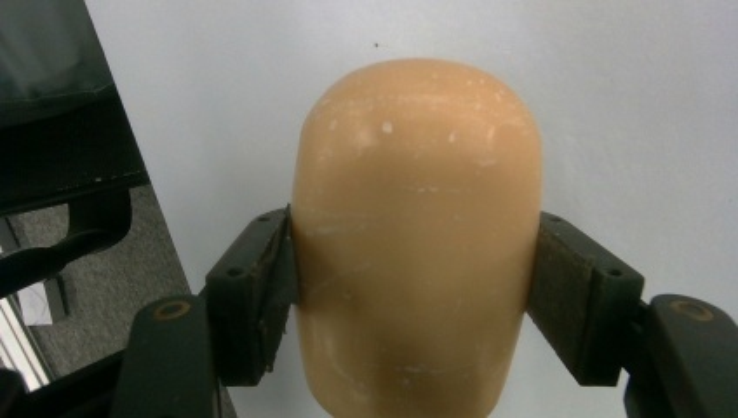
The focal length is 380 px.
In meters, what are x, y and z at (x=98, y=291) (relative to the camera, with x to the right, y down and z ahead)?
(-0.655, 0.202, 0.911)

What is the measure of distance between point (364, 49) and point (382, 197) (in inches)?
2.83

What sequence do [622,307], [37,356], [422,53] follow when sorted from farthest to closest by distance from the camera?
1. [37,356]
2. [422,53]
3. [622,307]

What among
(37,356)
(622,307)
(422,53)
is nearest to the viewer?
(622,307)

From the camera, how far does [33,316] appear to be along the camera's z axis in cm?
90.8

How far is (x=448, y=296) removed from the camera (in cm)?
8.0

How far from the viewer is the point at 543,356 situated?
0.148 meters

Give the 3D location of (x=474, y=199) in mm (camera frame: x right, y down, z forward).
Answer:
(21, -2, 76)

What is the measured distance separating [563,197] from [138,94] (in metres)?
0.155

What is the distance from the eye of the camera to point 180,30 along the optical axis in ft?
0.418

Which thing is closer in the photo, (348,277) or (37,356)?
(348,277)

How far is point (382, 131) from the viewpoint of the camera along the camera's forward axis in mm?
73

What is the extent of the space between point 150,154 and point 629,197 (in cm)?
17.3

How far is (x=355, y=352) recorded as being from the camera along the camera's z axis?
0.086 meters

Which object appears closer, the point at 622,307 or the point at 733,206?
the point at 622,307

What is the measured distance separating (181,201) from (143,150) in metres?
0.022

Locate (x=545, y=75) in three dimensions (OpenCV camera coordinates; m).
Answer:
(0.059, -0.044, 0.126)

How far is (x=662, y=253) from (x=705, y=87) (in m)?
0.058

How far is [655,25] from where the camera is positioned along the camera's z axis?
0.398 feet

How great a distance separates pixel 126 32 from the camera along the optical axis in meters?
0.128

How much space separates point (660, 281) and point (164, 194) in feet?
0.619

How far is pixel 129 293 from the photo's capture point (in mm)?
909

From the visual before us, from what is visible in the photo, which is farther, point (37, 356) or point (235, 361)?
point (37, 356)
